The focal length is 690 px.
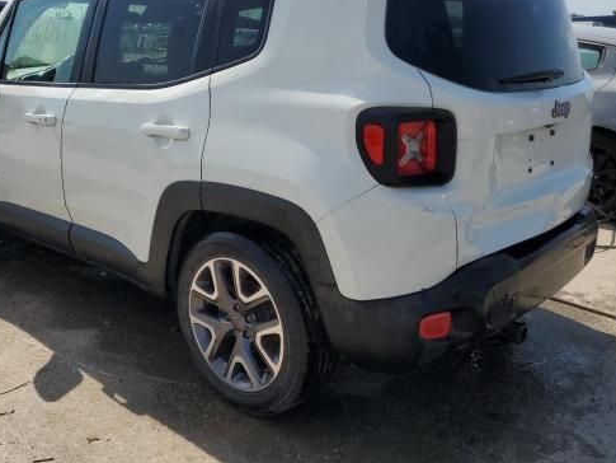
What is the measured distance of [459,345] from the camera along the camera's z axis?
8.01ft

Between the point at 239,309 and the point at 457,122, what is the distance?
1141mm

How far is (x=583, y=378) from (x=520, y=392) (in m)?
0.37

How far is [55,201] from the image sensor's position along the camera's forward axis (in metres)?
3.54

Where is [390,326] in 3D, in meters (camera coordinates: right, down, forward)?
(0.27, 0.32, 2.34)

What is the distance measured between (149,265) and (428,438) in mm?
1395

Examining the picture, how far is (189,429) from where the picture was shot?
2.82m

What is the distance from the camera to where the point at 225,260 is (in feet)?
9.09

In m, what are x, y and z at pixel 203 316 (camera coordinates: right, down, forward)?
(-0.45, 0.36, 2.95)

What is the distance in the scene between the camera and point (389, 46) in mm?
2312

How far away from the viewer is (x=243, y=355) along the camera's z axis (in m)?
2.84

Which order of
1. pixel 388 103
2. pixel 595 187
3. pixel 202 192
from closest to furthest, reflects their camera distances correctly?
pixel 388 103 < pixel 202 192 < pixel 595 187

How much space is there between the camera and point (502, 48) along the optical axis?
257 cm

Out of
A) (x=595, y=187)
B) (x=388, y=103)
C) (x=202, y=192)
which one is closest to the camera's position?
(x=388, y=103)

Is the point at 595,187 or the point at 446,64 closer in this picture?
the point at 446,64

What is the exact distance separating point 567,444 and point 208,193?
1720 millimetres

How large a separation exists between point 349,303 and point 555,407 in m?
1.25

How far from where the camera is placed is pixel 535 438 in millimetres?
2831

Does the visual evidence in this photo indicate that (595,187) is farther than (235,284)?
Yes

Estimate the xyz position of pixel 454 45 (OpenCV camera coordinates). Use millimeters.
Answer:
(504, -644, 2413)

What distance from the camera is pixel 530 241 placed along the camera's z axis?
2.72 metres

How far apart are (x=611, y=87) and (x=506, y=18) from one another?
3336 millimetres
